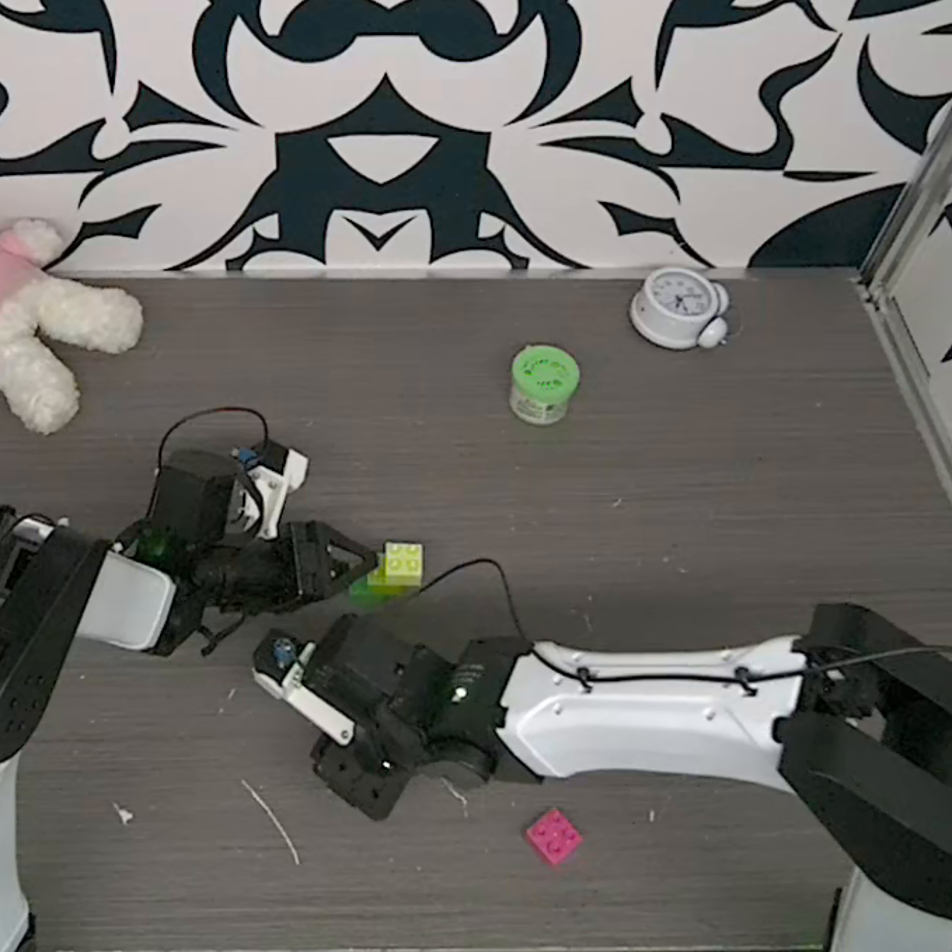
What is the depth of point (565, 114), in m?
1.11
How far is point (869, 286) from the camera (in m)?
1.26
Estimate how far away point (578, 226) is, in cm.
122.7
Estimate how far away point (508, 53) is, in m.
1.06
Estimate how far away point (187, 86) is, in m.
1.09
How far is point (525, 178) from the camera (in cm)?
117.7
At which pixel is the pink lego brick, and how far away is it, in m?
(553, 837), 0.821 m
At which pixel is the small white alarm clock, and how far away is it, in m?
(682, 307), 1.156 m
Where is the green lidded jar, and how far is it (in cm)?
(544, 376), 108.0 cm
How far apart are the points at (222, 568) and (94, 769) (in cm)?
20.1
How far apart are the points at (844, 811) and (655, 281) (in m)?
0.79
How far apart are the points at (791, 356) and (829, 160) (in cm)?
21.8
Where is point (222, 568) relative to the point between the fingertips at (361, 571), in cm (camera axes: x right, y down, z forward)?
-11.5, -2.1, -10.9
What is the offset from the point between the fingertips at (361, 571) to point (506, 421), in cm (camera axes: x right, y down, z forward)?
15.6, -13.1, 14.2
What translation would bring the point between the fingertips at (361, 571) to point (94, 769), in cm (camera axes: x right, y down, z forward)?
-22.2, 14.7, -9.0
